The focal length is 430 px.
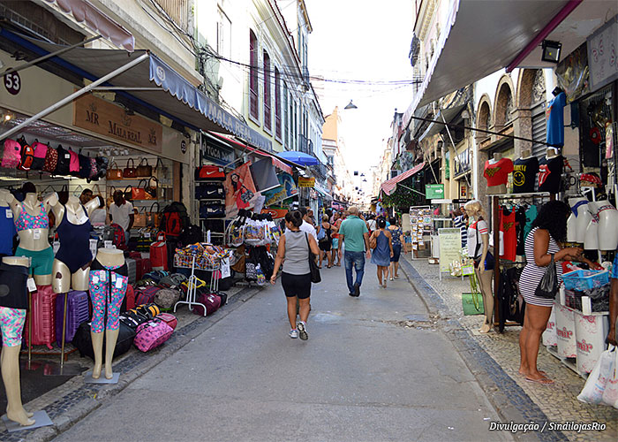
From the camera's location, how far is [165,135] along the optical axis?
9.51 m

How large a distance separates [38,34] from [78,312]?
3.54 m

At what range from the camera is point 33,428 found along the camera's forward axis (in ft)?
11.0

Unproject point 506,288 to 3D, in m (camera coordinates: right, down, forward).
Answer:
(2.56, 0.88, 5.64)

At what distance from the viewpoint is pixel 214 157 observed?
12273 millimetres

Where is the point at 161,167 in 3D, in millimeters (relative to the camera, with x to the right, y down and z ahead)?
(-3480, -1257, 10211)

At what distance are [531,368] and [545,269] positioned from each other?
1.01 m

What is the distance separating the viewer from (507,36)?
489 centimetres

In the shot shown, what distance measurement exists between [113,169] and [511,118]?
9.33 m

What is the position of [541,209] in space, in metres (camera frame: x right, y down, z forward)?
(2.19, -0.10, 4.09)

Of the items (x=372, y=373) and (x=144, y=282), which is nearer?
(x=372, y=373)

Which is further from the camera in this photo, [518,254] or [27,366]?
[518,254]

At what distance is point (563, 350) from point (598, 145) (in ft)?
8.87

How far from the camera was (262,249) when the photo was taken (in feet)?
33.1

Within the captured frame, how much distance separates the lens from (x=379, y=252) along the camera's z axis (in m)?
10.2

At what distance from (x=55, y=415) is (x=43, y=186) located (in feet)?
24.9

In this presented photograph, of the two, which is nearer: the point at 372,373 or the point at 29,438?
the point at 29,438

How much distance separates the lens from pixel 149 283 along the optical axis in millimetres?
7379

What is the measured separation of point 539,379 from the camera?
4.21m

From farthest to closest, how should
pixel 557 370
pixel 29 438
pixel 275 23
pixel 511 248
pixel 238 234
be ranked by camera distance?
1. pixel 275 23
2. pixel 238 234
3. pixel 511 248
4. pixel 557 370
5. pixel 29 438

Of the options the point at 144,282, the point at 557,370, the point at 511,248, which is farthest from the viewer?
the point at 144,282

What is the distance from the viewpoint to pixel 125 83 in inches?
246

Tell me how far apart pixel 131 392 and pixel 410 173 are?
643 inches
